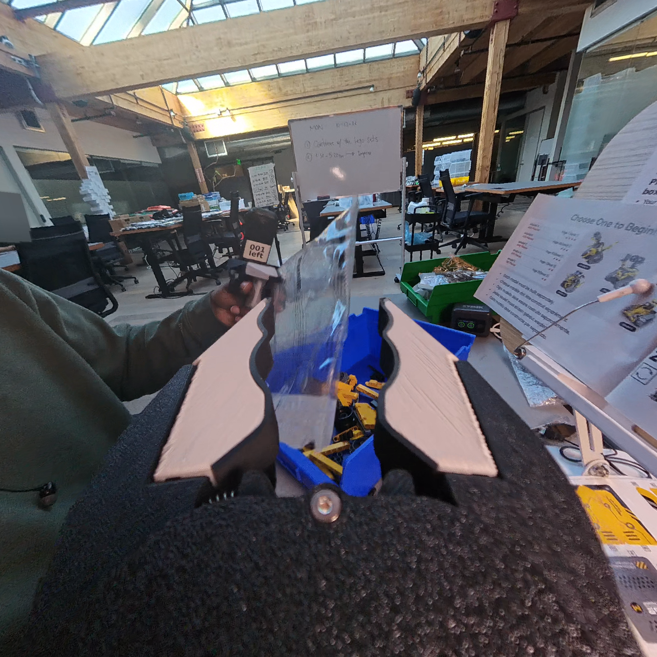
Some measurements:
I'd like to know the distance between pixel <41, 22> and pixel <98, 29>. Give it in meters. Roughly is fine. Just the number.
0.86
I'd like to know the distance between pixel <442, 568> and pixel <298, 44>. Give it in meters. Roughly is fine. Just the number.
6.17
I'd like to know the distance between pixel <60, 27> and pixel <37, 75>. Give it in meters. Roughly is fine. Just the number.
1.04
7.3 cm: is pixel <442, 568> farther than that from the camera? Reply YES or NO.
NO
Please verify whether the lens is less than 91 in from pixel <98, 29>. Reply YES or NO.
NO
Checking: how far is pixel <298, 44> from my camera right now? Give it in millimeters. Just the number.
4288
